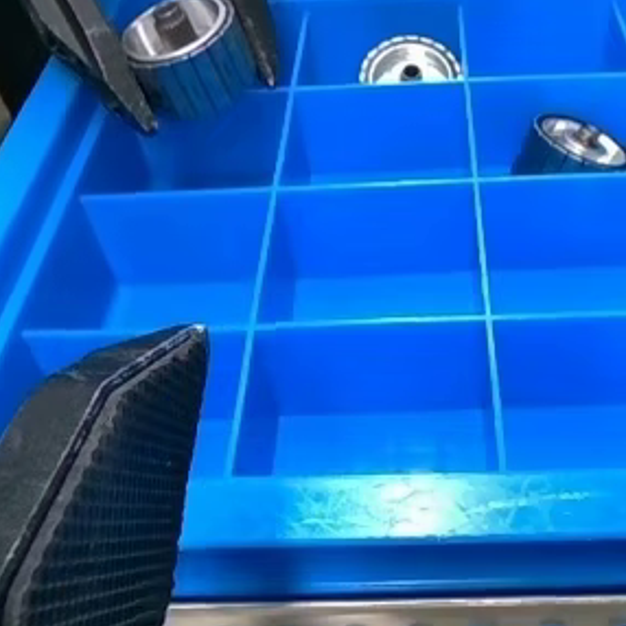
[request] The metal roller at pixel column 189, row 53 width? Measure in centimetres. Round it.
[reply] 3 centimetres
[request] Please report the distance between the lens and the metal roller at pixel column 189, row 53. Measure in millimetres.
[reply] 230 millimetres
